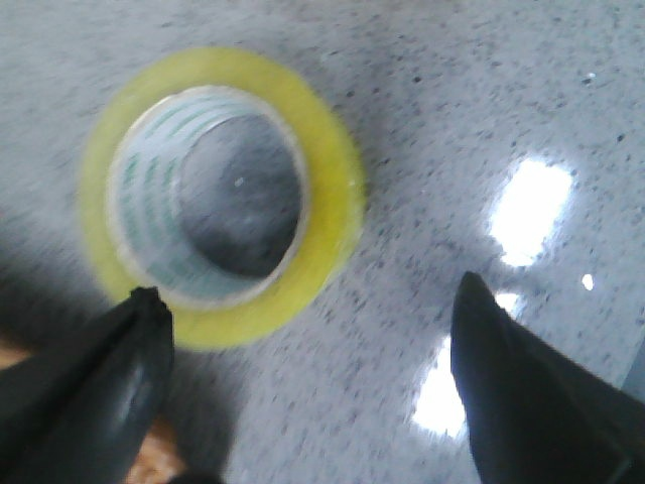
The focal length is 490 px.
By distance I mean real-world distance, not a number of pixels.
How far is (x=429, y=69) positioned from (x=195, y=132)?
0.110m

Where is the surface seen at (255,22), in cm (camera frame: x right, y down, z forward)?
(-3.2, -9.2, 23.1)

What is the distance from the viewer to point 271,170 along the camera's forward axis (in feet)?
0.761

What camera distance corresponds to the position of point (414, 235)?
21.8cm

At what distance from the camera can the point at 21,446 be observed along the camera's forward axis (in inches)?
2.48

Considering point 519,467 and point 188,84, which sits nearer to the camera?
point 519,467

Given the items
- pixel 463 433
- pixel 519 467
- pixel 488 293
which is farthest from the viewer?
pixel 463 433

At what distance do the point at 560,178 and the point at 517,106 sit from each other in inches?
1.37

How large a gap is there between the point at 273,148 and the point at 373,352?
0.104 m

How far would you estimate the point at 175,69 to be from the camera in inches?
7.47

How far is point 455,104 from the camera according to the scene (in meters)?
0.212

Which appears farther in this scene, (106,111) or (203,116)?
(203,116)

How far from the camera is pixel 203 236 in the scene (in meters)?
0.241

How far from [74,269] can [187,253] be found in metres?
0.071

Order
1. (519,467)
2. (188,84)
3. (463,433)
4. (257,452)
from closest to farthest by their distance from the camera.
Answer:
(519,467) < (188,84) < (463,433) < (257,452)

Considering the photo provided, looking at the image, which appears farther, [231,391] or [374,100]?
[231,391]

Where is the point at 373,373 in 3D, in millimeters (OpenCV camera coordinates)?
(23, 70, 224)

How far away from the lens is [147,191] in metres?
0.218

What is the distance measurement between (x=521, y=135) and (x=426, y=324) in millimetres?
90

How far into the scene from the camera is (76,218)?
256 millimetres

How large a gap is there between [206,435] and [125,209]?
0.390ft

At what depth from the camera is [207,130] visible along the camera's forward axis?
0.779ft

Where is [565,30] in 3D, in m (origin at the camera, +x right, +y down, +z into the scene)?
(0.098, -0.076, 0.201)
